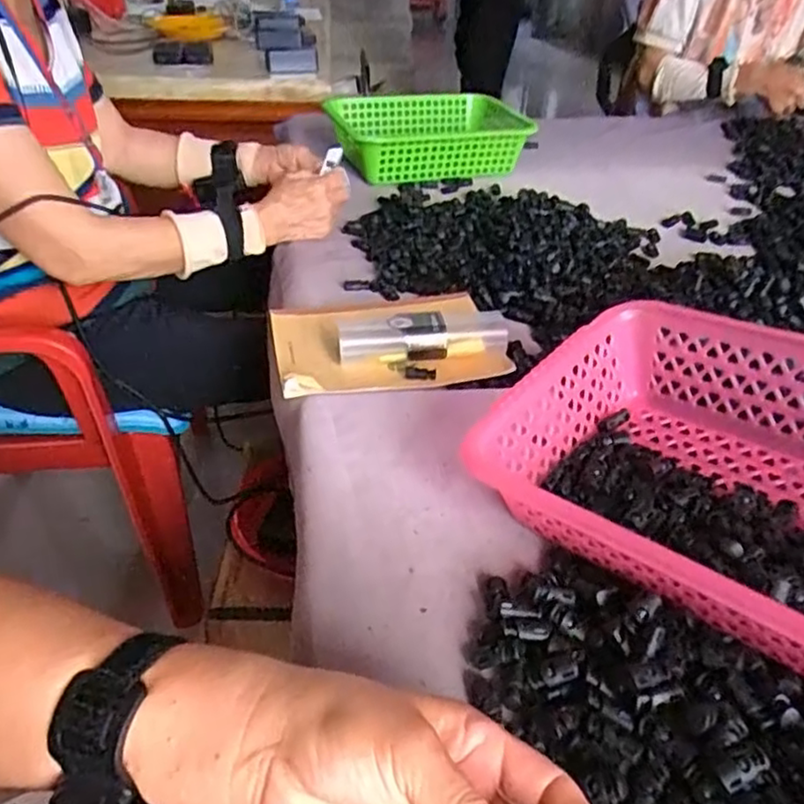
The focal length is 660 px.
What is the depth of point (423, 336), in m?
0.590
